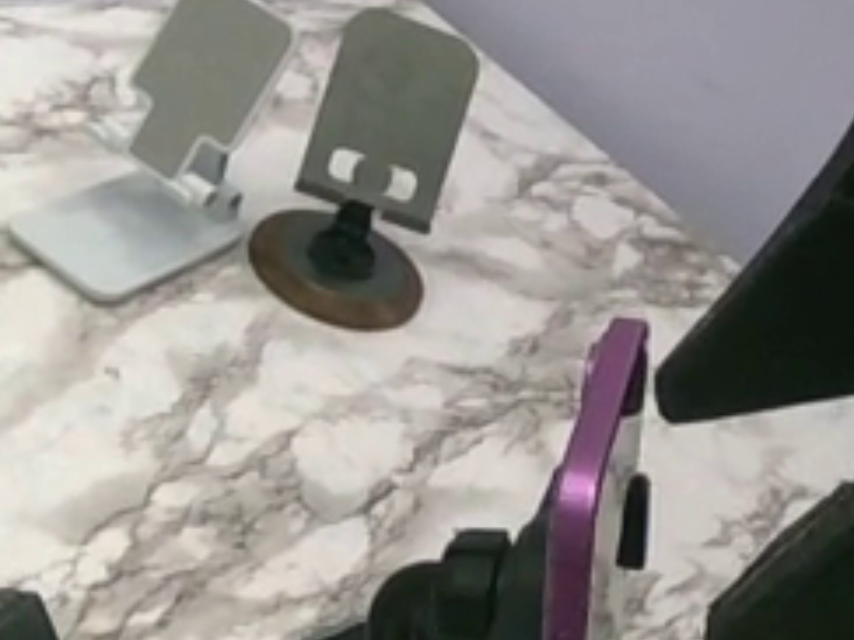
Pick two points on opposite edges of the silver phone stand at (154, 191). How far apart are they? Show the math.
Actual size ≈ 15.5 cm
Endpoints: (81, 293), (279, 18)
Size in the image = sqrt((279 - 81)^2 + (293 - 18)^2) = 339 px
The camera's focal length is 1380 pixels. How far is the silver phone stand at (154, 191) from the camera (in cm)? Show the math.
Distance from the camera = focal length * actual size / size in the image = 1380 * 15.5 / 339 = 63.1 cm
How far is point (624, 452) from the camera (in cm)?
26.1
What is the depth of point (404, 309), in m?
0.714
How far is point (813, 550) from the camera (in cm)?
22.0
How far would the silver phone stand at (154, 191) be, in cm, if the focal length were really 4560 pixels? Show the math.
Distance from the camera = focal length * actual size / size in the image = 4560 * 15.5 / 339 = 208.5 cm
